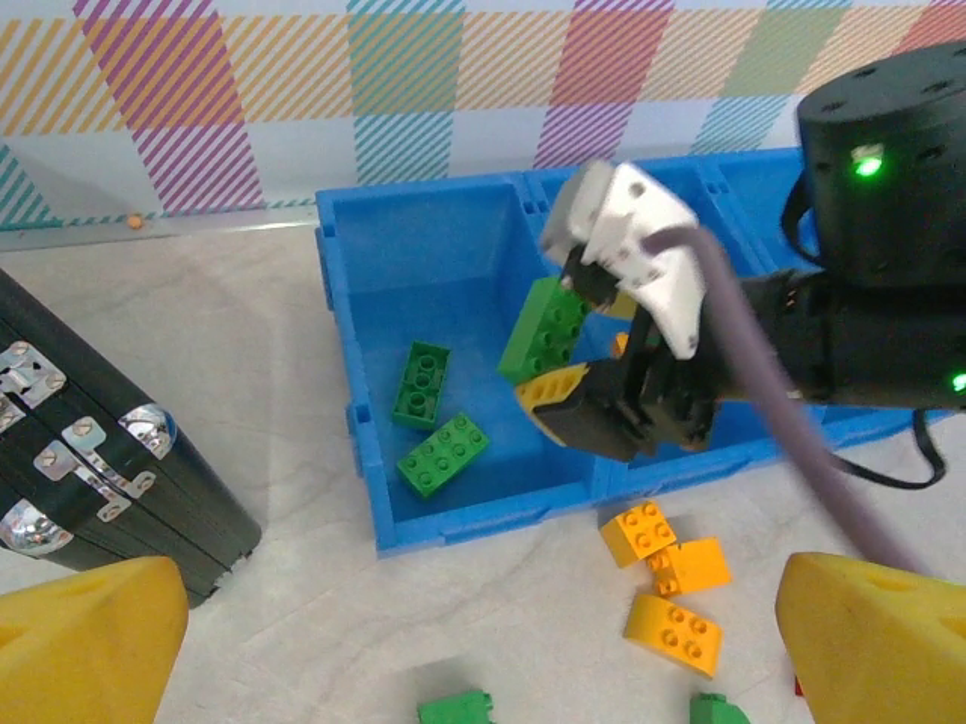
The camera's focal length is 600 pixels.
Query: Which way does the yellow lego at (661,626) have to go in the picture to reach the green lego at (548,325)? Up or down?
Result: Up
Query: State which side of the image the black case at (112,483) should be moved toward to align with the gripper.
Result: Right
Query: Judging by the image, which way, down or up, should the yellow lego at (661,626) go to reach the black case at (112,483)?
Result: Up
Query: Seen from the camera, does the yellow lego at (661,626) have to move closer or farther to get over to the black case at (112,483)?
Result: Closer
